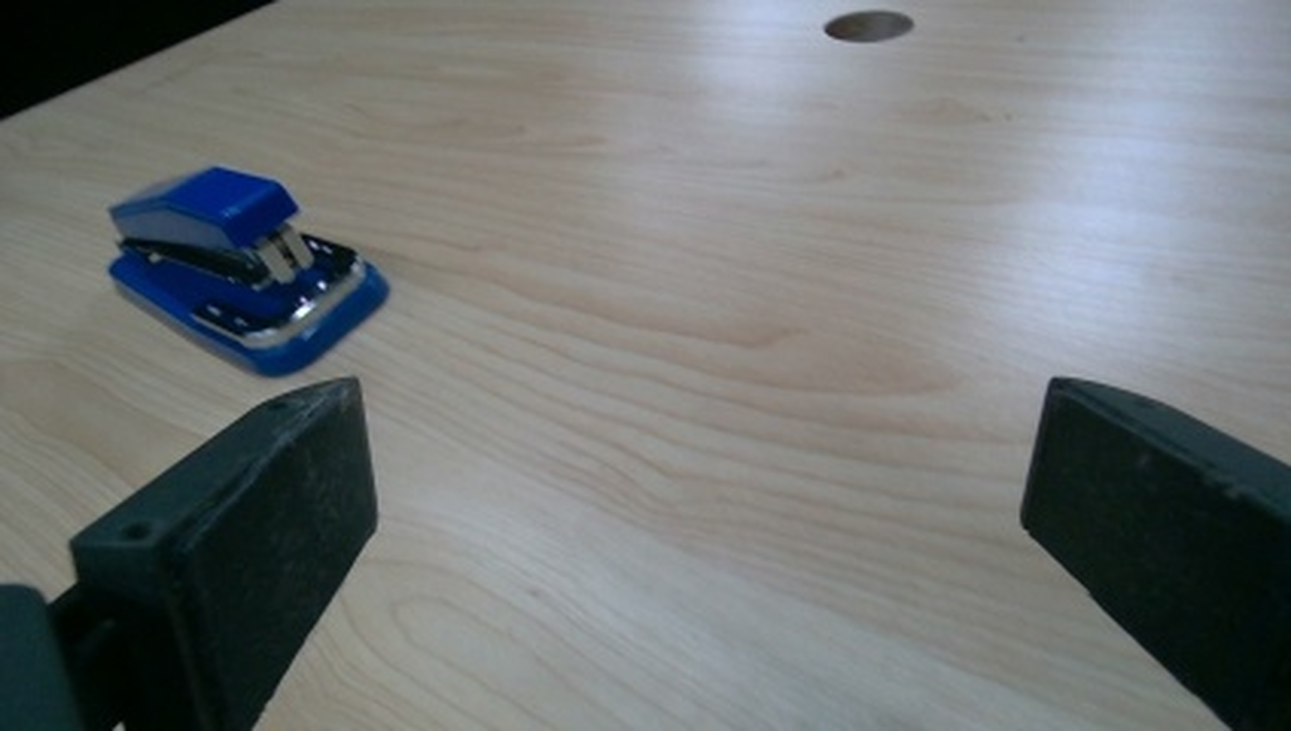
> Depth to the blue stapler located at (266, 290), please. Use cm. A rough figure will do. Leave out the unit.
24
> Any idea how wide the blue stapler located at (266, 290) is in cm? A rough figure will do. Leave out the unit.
9
